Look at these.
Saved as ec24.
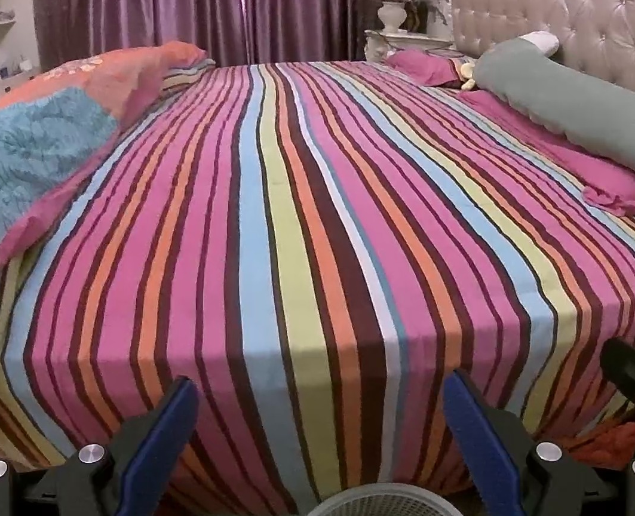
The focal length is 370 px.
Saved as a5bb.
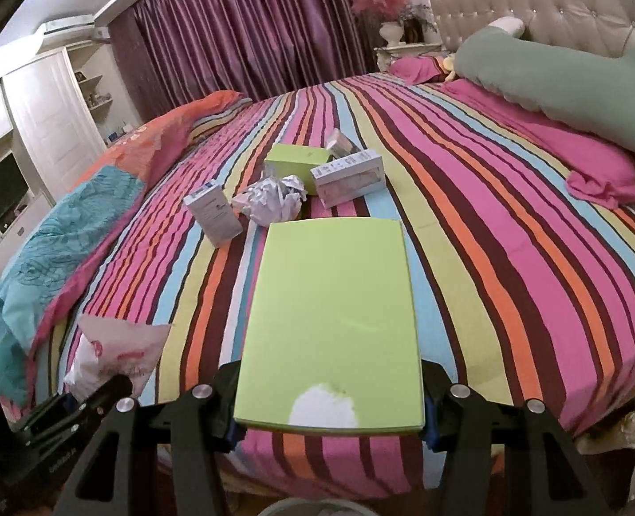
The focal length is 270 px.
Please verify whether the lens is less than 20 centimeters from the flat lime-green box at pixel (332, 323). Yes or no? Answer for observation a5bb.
yes
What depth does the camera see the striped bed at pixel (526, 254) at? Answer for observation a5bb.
around 19.7 centimeters
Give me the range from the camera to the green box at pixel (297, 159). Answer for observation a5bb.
around 33.3 centimeters
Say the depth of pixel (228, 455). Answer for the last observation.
around 16.8 centimeters
